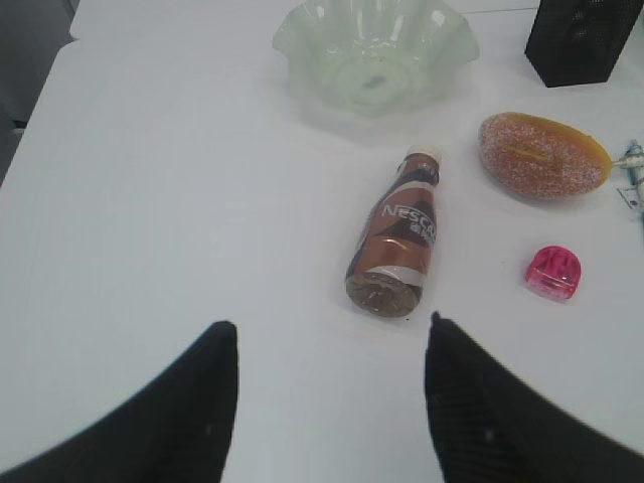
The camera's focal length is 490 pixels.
**Question:** Distance from camera: which is greater, the surface at column 126, row 57 or the surface at column 190, row 462? Format: JSON
**Answer:** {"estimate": "surface at column 126, row 57"}

**Question:** Distance from camera: which is greater, the surface at column 117, row 270 or the surface at column 6, row 418? Format: JSON
**Answer:** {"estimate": "surface at column 117, row 270"}

**Question:** Distance from camera: which is greater, the surface at column 488, row 112 or the surface at column 40, row 463? Format: JSON
**Answer:** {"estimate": "surface at column 488, row 112"}

**Question:** Find the depth of the surface at column 368, row 294. Use inches. Format: JSON
**Answer:** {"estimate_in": 14.5}

